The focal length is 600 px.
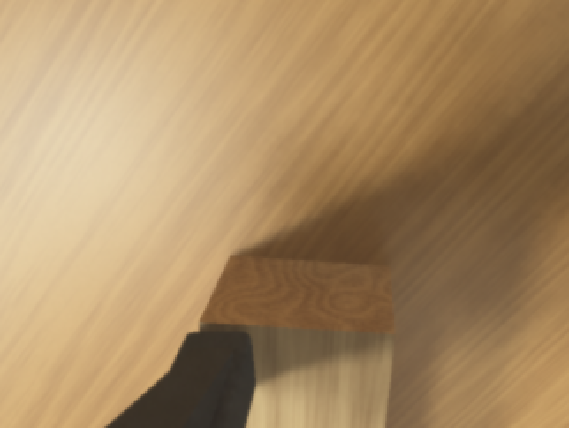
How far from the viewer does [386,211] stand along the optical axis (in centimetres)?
10.4

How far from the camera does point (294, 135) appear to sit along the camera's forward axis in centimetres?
10.1

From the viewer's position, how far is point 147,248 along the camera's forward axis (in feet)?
0.368

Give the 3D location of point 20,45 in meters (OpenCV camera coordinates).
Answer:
(-0.041, -0.026, 0.101)

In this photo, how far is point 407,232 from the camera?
105 mm

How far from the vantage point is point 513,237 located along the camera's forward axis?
0.336 feet

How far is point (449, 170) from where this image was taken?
0.326 ft

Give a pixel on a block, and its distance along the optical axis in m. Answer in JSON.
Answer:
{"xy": [306, 412], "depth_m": 0.094}

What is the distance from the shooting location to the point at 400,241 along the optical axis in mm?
105

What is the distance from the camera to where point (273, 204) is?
106mm
